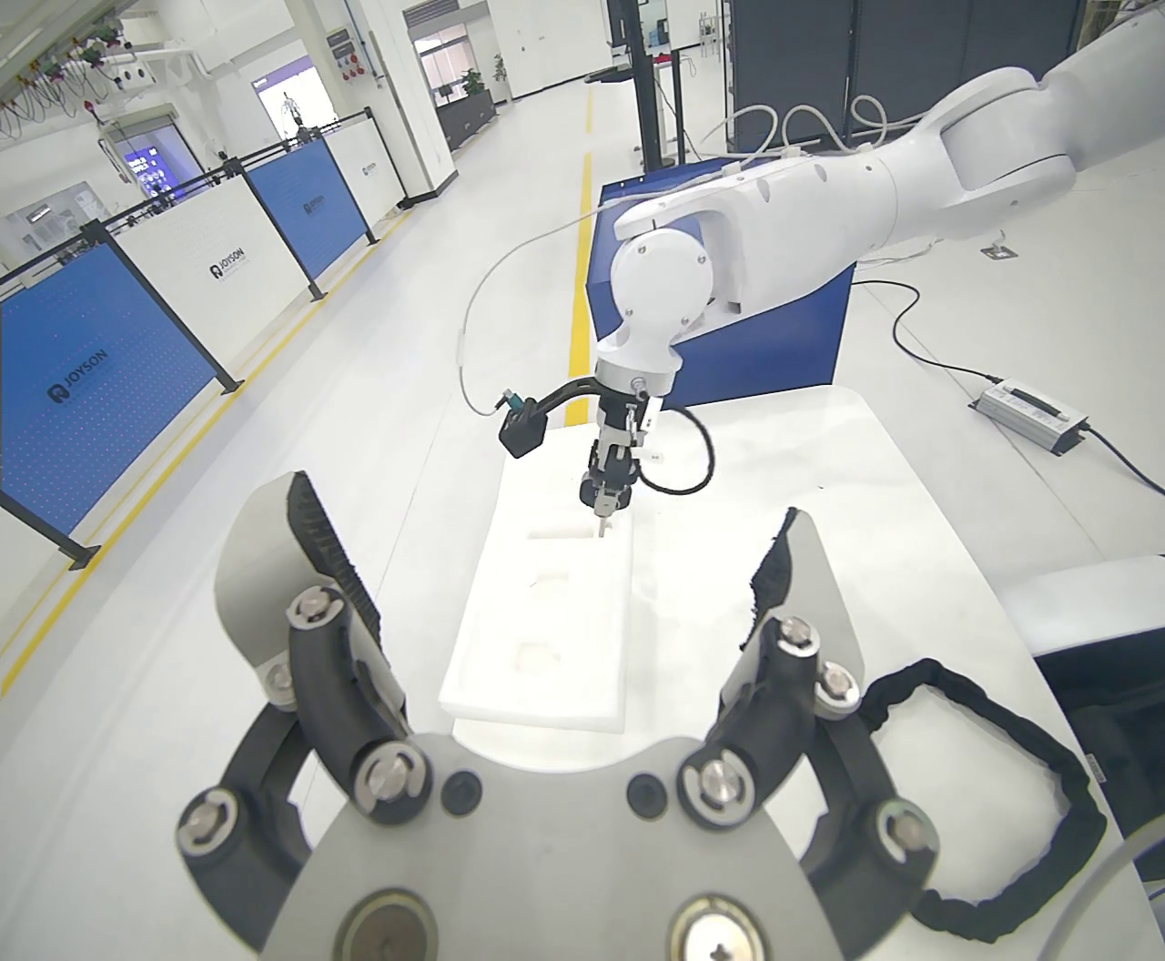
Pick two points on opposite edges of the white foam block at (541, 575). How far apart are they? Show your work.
True span ~ 20.5 cm
Opposite edges: (476, 572), (630, 580)
Span in pixels = sqrt((630 - 476)**2 + (580 - 572)**2) = 154 px
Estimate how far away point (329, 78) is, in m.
4.499
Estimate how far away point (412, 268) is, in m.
3.780
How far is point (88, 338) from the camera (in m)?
2.181
